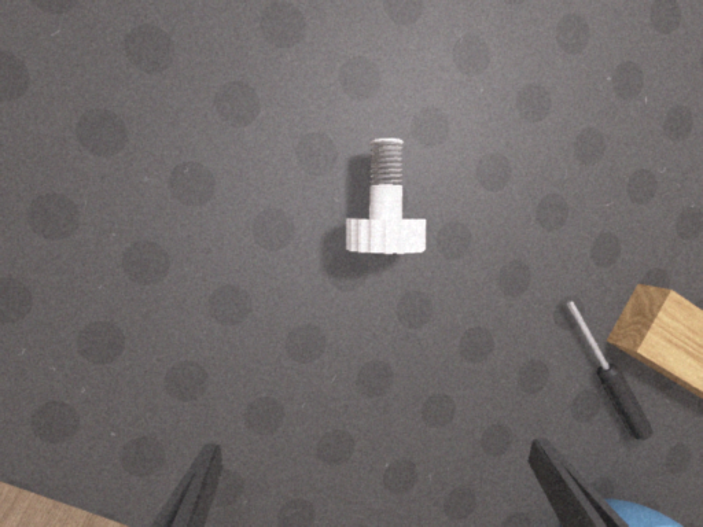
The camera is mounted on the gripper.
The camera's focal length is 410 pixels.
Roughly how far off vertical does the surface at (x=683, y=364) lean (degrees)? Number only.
90
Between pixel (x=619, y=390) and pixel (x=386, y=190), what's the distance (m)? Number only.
0.240
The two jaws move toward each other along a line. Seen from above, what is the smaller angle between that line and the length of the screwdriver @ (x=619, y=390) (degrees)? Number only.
56
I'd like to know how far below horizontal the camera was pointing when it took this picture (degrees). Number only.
77
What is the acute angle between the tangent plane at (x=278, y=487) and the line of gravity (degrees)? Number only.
90
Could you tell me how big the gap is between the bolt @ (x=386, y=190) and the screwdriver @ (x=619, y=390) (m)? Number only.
0.128
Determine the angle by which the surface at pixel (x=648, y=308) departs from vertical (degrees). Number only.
0
